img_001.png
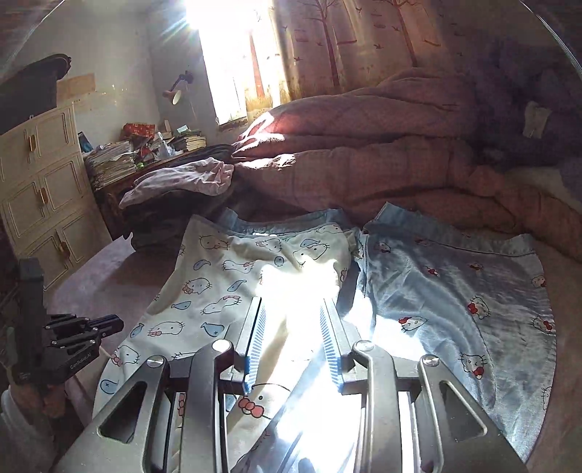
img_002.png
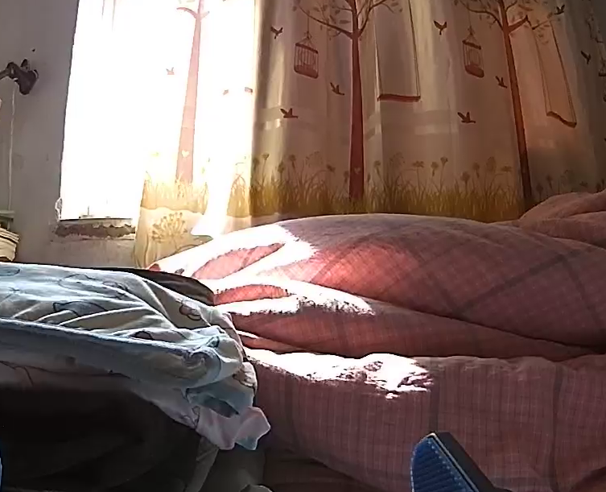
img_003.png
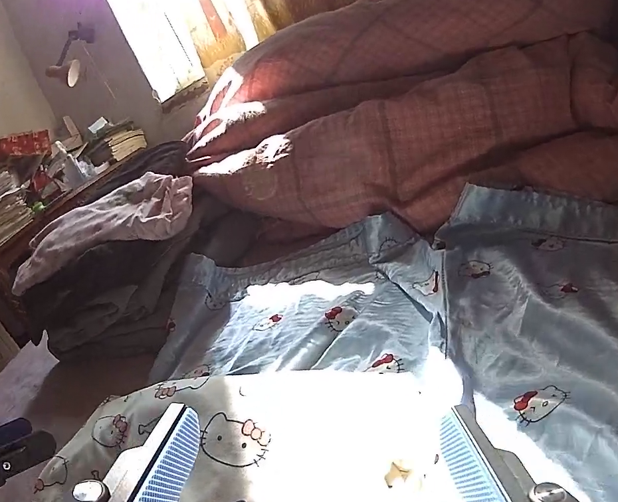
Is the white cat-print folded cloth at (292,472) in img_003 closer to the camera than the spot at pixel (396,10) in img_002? Yep
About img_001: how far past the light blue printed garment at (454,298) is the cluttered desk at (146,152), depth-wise ~1025 millimeters
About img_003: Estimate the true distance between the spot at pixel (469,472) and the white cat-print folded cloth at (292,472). ~117 millimeters
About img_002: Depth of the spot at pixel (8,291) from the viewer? ~260 millimeters
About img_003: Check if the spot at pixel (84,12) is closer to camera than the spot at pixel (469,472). Nope
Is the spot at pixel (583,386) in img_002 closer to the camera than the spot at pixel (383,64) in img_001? Yep
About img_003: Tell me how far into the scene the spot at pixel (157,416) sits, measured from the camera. ~250 millimeters
